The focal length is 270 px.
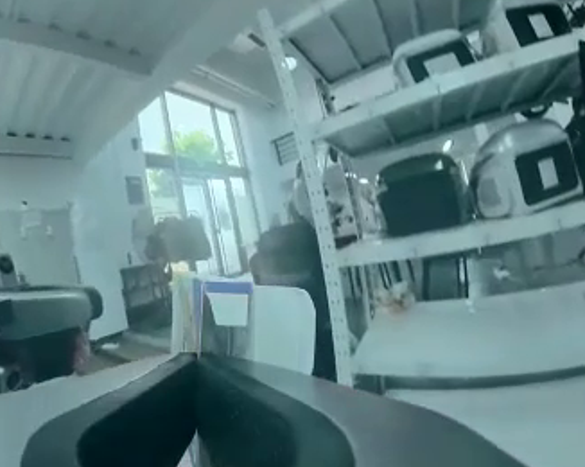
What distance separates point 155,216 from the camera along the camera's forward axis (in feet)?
13.33

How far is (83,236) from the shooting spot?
8.707ft

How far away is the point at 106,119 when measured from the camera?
7.897ft

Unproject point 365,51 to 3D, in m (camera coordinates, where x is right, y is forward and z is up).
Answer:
(0.391, 1.187, 0.847)

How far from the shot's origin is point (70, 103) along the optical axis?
204.1 cm

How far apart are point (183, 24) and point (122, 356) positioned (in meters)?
3.10

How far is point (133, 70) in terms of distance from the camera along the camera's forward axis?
1815mm

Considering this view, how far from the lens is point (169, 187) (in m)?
4.55

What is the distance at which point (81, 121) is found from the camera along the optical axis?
2.46 m

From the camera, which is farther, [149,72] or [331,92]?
[149,72]

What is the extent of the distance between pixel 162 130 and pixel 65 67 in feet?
10.38

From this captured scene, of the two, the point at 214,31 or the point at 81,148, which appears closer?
the point at 214,31

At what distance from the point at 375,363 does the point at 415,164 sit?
26.41 inches

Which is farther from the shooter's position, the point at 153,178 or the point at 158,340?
the point at 153,178

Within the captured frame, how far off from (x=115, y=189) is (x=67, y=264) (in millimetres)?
1487

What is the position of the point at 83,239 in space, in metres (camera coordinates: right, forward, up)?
(-2.487, 2.640, -0.109)

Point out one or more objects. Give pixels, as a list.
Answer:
- package (228,324)

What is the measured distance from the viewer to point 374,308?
1393 mm
